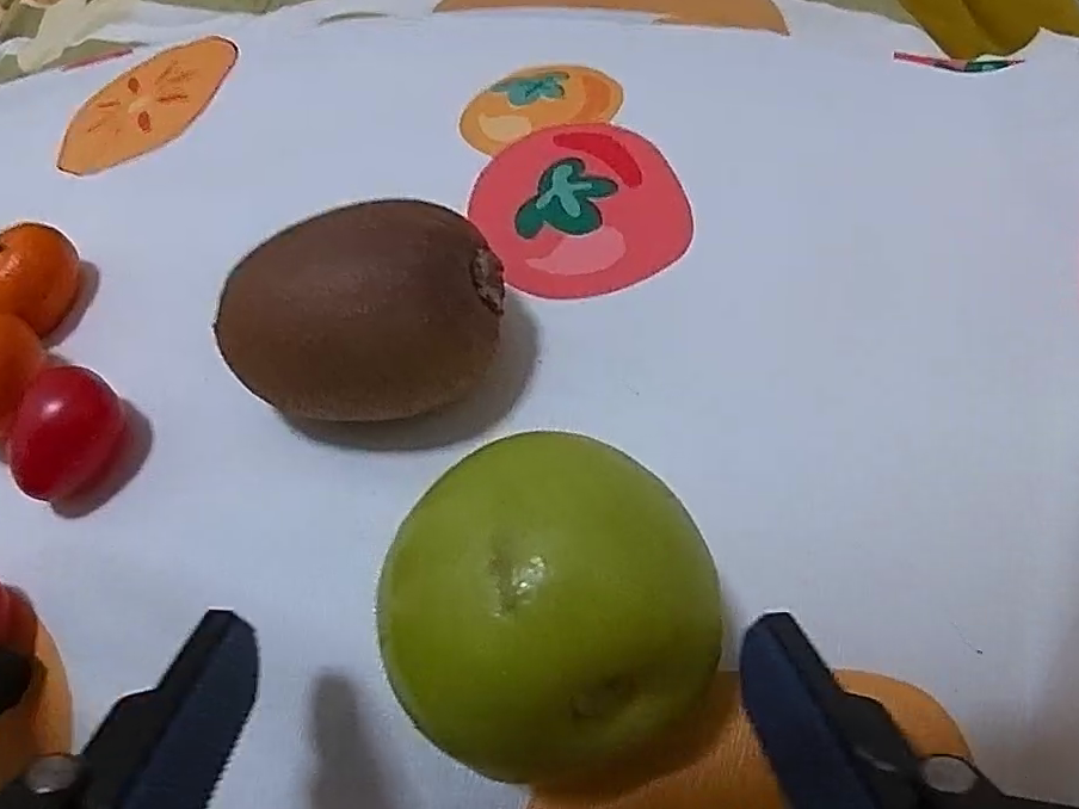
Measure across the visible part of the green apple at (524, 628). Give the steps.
Real size ≈ 5.0 cm
Edge pixels: (400, 705), (695, 524)
Size in pixels = √((695 − 400)² + (705 − 524)²) = 346 px
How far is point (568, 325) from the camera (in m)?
0.167
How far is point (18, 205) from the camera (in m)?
0.244
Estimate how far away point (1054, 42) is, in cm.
37.0
